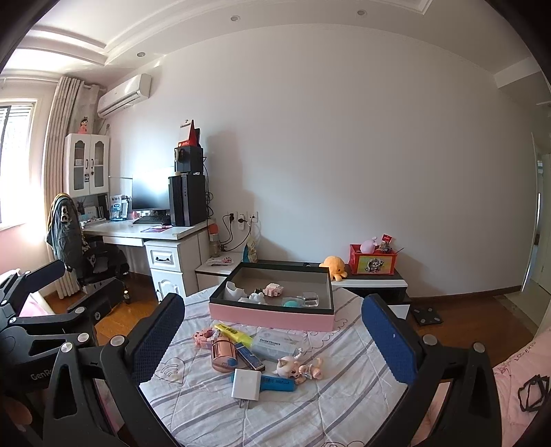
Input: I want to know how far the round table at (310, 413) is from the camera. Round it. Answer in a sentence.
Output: Relative to the camera, the round table at (310, 413) sits at a depth of 9 inches.
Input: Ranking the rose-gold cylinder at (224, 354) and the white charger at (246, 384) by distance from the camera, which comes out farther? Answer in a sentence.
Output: Of the rose-gold cylinder at (224, 354) and the white charger at (246, 384), the one farther from the camera is the rose-gold cylinder.
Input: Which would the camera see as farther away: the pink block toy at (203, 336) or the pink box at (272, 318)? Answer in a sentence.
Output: Of the pair the pink block toy at (203, 336) and the pink box at (272, 318), the one farther out is the pink box.
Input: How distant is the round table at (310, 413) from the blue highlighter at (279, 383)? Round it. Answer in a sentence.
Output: From the blue highlighter at (279, 383) to the round table at (310, 413) it is 3 inches.
